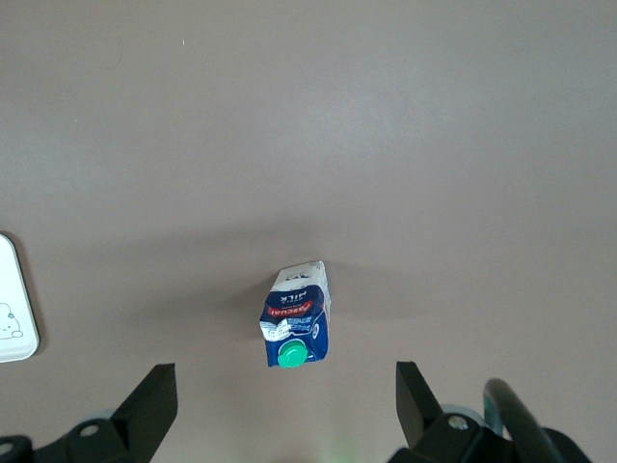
Operator: The tray at pixel (x=13, y=309) is it farther from camera than the milk at pixel (x=296, y=326)?
a) Yes b) No
Robot: a
Operator: The point at (x=455, y=286): more than 30 cm from the lens or not?
a) Yes b) No
Robot: a
Operator: what is distance of the point at (x=172, y=426) to the camera
a) 25.7 cm b) 41.4 cm c) 15.9 cm d) 66.8 cm
Robot: d
Operator: how far away is the point at (x=84, y=204) from the camera in this shot
a) 59.8 cm b) 125.2 cm c) 262.0 cm d) 28.6 cm
Robot: a
Operator: Need depth of the point at (x=247, y=30) from the camera.
a) 55.6 cm b) 31.5 cm
Robot: a
